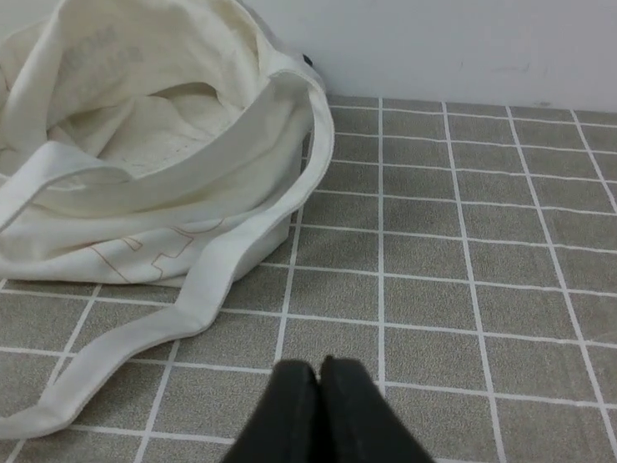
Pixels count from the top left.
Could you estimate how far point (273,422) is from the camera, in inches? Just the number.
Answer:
3.9
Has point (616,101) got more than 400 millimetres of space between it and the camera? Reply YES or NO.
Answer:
YES
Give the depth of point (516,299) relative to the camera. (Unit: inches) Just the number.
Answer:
15.5
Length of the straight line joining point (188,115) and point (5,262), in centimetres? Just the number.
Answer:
18.8
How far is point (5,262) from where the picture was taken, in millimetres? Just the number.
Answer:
350
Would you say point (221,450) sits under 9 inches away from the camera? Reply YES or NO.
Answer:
NO
